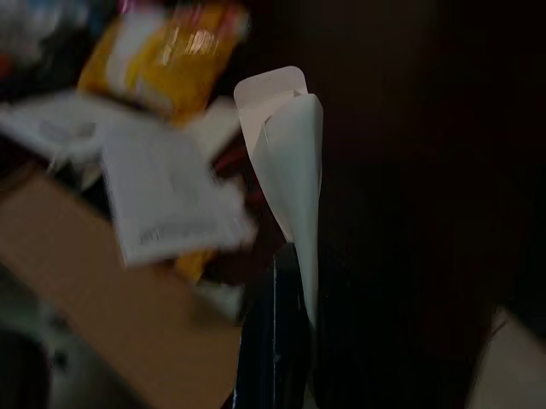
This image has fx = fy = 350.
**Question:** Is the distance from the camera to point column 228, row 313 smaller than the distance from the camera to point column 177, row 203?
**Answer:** yes

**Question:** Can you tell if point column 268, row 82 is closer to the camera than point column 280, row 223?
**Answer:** no

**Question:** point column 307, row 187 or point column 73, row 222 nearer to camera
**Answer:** point column 307, row 187

